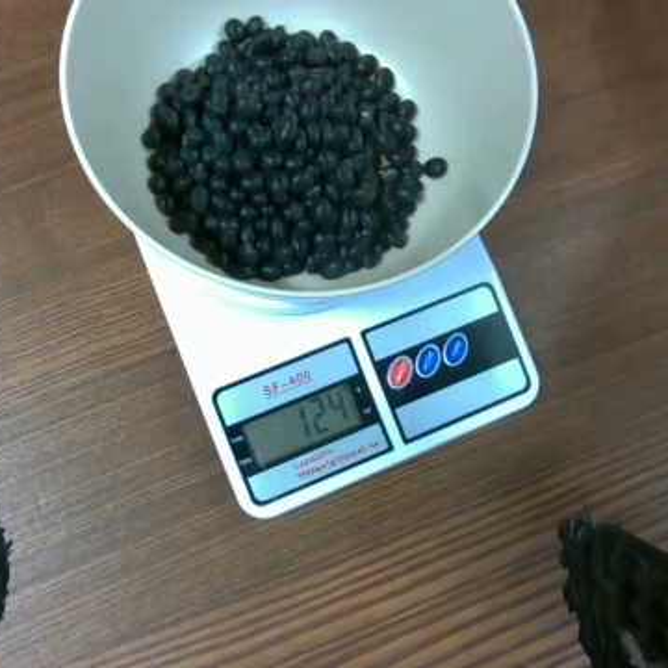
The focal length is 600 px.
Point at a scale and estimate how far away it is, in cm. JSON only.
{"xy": [349, 381], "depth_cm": 27.4}
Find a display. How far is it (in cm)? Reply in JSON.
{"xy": [312, 420], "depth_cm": 27.1}
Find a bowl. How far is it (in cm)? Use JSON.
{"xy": [453, 45], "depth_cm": 25.0}
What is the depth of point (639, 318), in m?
0.311
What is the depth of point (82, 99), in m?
0.210
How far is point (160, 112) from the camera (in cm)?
26.0
